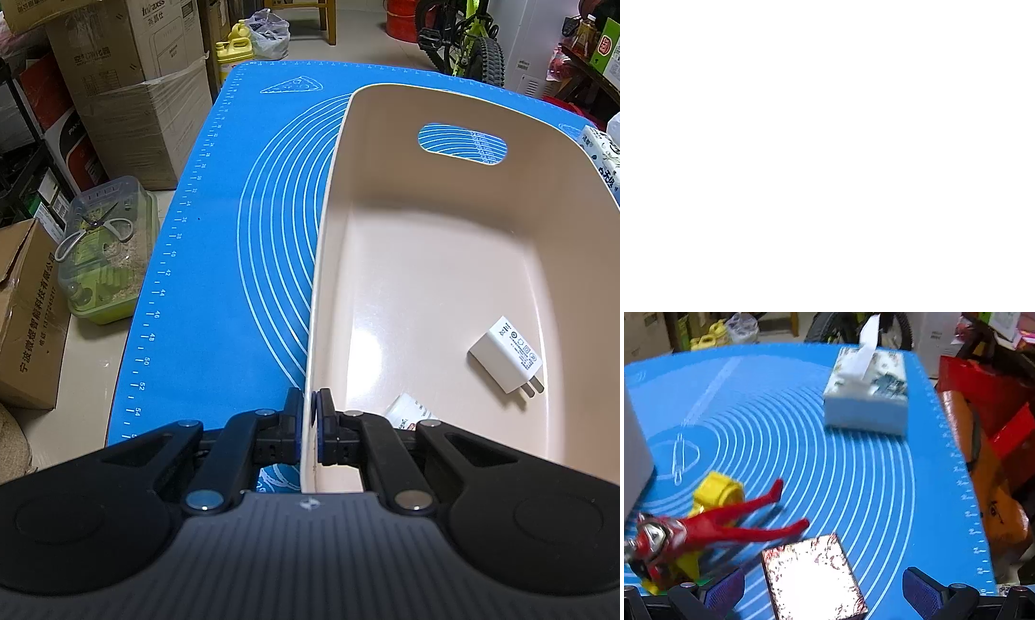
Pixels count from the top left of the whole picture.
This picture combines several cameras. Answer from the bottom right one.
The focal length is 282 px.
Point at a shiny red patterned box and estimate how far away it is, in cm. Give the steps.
Pixel: (812, 592)
Endpoints: (771, 600), (855, 578)
Size in the image = sqrt((855 - 771)^2 + (600 - 578)^2) = 87 px
True size: about 5.2 cm
Depth = focal length * true size / size in the image = 282 * 5.2 / 87 = 16.9 cm
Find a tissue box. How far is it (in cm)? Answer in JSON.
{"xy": [867, 387], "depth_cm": 26.8}
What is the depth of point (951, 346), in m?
1.11
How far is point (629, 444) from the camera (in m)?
0.21
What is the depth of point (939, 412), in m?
0.34
